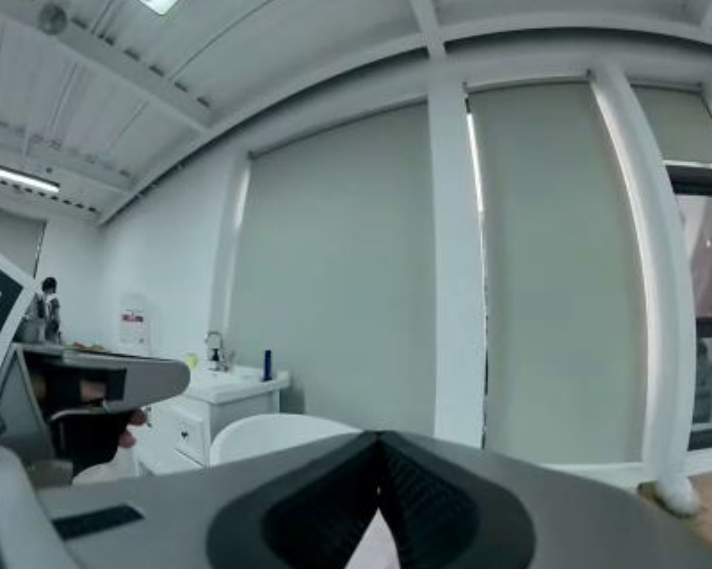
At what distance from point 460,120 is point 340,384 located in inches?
63.91

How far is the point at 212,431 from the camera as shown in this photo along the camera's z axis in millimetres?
1015

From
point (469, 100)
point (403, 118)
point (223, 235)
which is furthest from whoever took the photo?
point (223, 235)

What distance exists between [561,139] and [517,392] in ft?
4.489

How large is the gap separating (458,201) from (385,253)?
1.595 feet

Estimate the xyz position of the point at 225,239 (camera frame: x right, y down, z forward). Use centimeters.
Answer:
(-104.0, -36.5, 204.5)

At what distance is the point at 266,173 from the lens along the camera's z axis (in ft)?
7.019

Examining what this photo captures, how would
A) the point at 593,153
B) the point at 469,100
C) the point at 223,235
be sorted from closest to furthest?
the point at 593,153 < the point at 469,100 < the point at 223,235

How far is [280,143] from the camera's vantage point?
210.5 centimetres

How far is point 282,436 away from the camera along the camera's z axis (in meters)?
1.134

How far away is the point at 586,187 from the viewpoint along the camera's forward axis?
41.63 inches

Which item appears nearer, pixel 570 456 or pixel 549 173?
pixel 570 456

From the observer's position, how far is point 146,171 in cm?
281.3

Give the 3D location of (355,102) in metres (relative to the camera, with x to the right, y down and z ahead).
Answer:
(-0.023, -1.258, 1.677)

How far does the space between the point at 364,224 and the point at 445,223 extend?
53.6 centimetres

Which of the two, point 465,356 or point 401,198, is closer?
point 465,356

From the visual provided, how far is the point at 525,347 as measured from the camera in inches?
42.58

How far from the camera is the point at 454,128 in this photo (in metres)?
1.293

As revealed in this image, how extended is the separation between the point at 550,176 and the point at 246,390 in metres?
1.868

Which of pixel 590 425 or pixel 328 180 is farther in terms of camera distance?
pixel 328 180

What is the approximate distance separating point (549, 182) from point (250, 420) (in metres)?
1.831

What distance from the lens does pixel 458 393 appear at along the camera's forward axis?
41.26 inches

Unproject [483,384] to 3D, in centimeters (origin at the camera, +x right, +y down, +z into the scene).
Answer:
(53.1, 42.1, 100.9)
